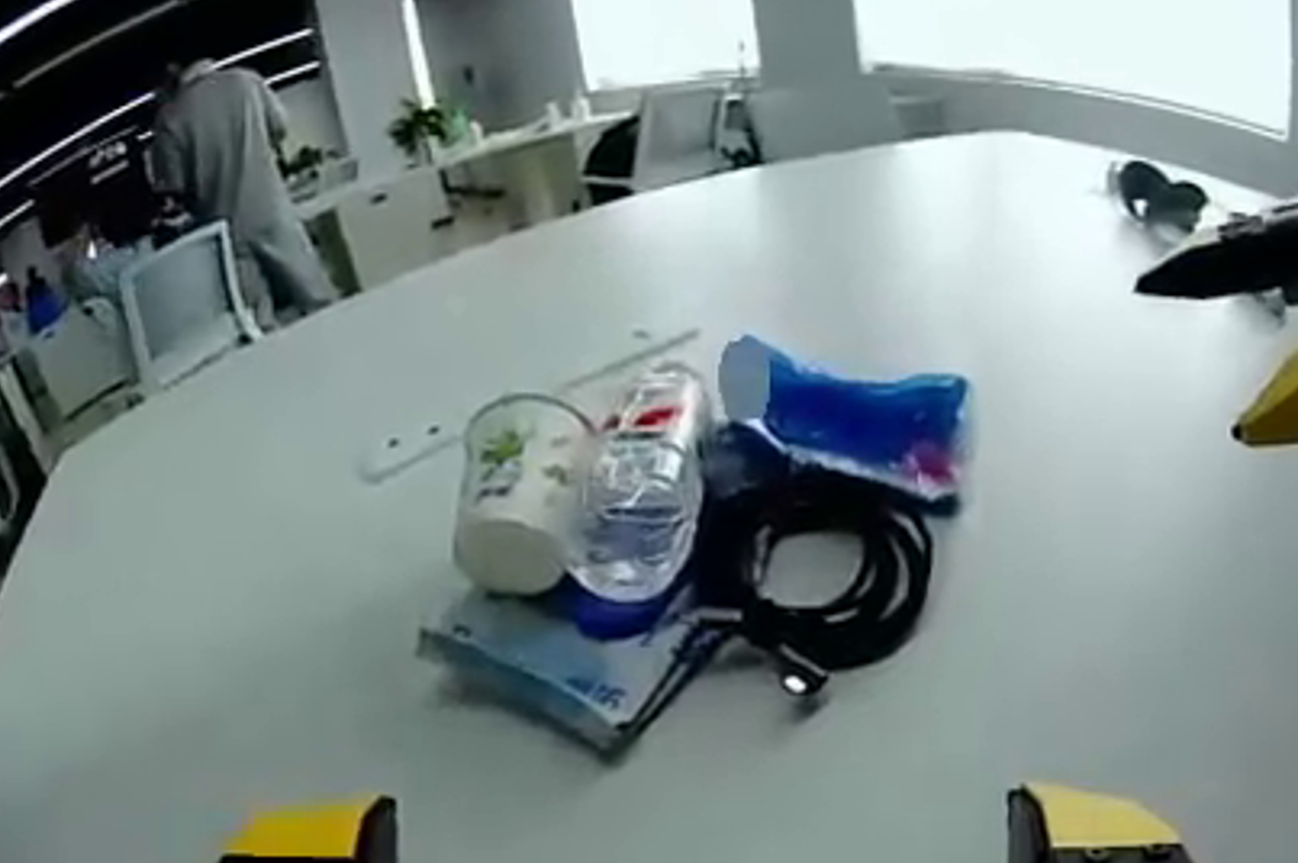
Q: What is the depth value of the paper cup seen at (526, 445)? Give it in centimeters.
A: 31.6 cm
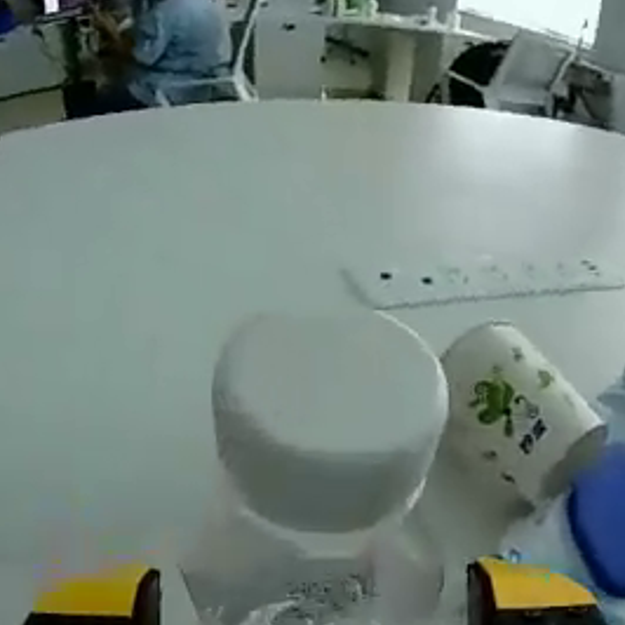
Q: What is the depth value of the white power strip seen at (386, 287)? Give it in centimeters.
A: 38.3 cm
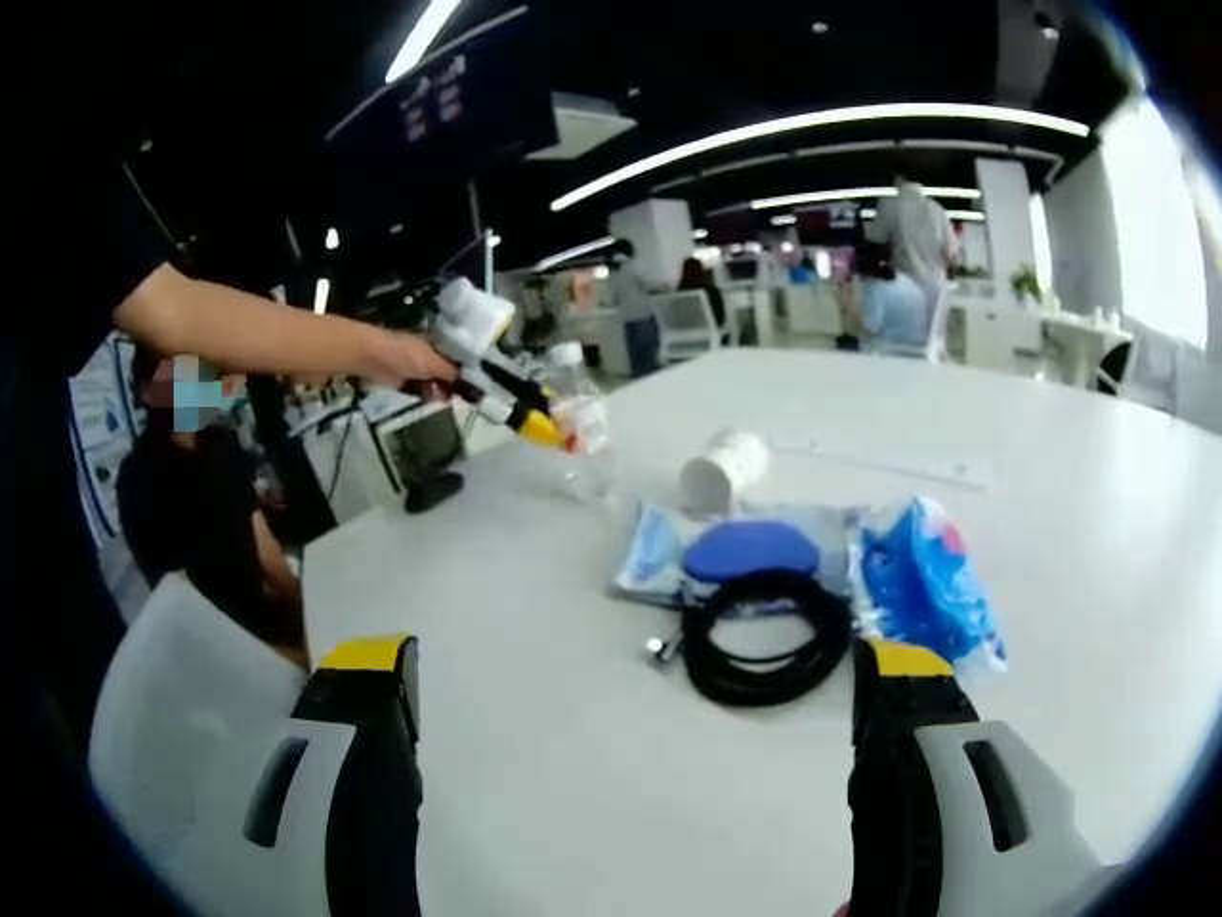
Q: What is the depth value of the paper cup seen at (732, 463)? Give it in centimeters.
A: 34.8 cm
